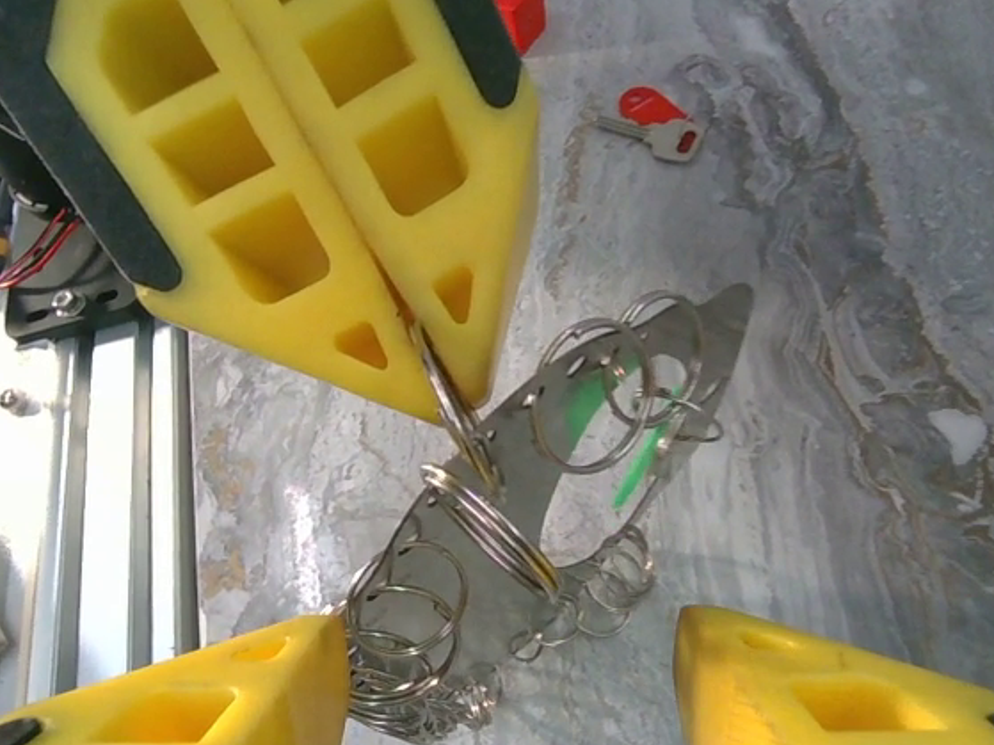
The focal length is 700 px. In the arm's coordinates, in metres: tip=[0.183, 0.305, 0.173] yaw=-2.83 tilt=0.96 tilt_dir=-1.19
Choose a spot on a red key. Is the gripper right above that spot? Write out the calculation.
Red key: at (653, 127)
Going straight down, the gripper lands at: (560, 717)
Error right in the image: about 0.059 m
Error up in the image: about 0.255 m
Image right, in the arm's axes = (cos(yaw), sin(yaw)) = (cos(-2.83), sin(-2.83)) = (-0.952, -0.307)
Image up, in the arm's axes = (-sin(yaw), cos(yaw)) = (0.307, -0.952)
Move = error right * image right + error up * image up = 0.059 * (-0.952, -0.307) + 0.255 * (0.307, -0.952) = (0.022, -0.261) m
Target = tip + move = (0.183, 0.305) + (0.022, -0.261) = (0.205, 0.044) m
Length of the move = sqrt(0.022^2 + (-0.261)^2) = 0.262 m
Lined up (within 0.02 m)? 0.262 >= 0.02, so no
